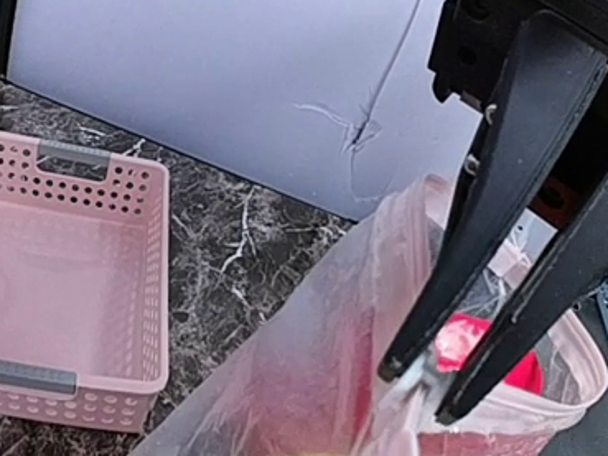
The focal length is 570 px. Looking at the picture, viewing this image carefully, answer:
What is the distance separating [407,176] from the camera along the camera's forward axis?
828mm

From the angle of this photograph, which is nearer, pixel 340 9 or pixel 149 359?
pixel 149 359

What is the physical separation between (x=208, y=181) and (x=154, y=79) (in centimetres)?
19.4

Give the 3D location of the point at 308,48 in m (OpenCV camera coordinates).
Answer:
(0.006, -0.246, 0.750)

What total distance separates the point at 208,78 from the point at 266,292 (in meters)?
0.35

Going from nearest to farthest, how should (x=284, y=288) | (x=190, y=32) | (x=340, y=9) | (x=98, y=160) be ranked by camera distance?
(x=98, y=160), (x=284, y=288), (x=340, y=9), (x=190, y=32)

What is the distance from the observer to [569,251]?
0.09 meters

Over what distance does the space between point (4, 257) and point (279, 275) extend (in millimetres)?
306

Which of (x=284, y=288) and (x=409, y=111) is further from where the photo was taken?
(x=409, y=111)

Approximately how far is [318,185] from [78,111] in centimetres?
38.2

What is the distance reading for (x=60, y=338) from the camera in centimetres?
46.8

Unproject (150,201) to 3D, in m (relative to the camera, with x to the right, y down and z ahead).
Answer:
(-0.165, -0.028, 0.595)

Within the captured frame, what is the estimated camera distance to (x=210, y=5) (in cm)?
73.9

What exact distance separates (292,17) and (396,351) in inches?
27.69

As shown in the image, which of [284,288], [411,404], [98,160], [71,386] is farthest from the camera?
[284,288]

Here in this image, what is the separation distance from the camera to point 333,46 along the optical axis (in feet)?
2.44

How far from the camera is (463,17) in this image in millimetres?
124

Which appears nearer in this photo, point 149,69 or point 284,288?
point 284,288

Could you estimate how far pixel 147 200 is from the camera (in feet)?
1.96

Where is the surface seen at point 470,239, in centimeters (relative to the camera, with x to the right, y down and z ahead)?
(3.0, 0.2, 10.0)

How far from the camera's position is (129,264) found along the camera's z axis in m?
0.57

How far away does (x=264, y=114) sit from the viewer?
81.0 centimetres

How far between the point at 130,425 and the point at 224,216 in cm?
34.0
